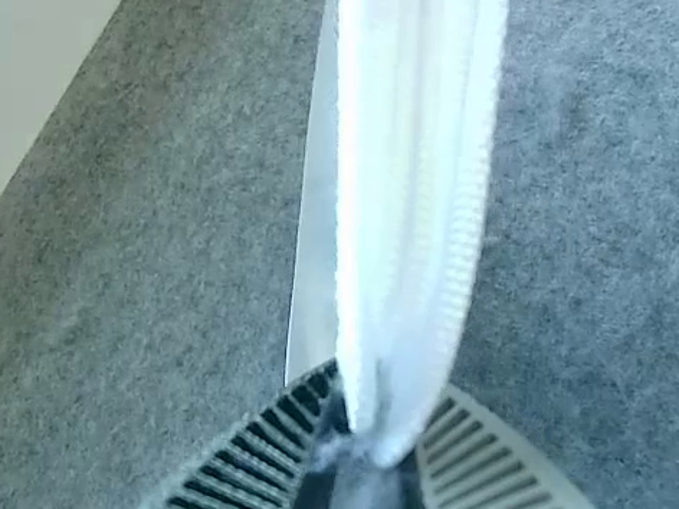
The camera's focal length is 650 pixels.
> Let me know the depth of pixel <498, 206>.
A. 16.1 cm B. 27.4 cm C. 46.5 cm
B
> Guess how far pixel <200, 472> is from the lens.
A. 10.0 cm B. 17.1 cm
A
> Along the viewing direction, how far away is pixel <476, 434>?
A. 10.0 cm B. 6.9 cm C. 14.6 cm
A
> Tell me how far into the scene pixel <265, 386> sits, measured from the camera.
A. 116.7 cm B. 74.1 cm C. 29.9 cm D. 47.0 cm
C
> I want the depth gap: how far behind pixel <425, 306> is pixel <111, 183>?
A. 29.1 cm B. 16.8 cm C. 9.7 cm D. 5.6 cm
A
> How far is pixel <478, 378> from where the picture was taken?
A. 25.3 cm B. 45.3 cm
A
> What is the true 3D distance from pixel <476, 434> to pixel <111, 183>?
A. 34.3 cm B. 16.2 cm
A
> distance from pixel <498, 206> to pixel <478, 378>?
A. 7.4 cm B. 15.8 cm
A
